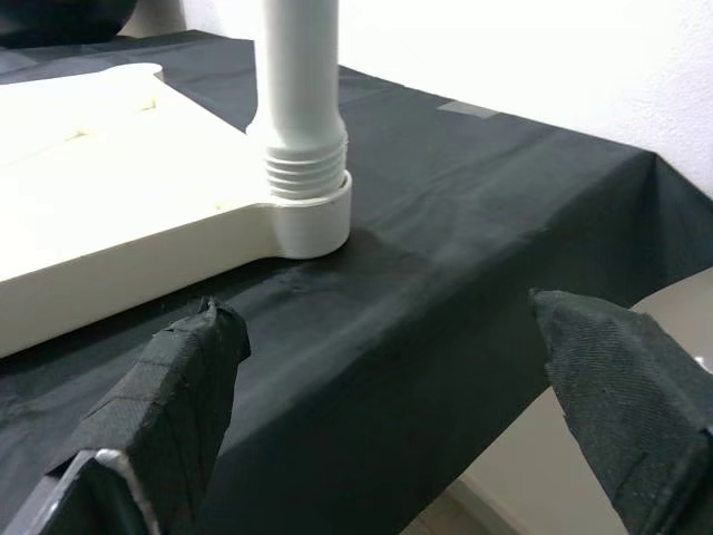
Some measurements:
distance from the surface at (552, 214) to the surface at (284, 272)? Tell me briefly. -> Around 185 mm, point to point.
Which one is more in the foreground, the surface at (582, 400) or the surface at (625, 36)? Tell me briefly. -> The surface at (582, 400) is closer to the camera.
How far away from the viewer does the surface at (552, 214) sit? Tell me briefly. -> Maybe 305 mm.
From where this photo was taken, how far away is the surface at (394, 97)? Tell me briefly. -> About 538 mm.
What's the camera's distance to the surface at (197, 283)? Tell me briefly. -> About 232 mm.
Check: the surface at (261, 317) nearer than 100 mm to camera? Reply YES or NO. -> NO
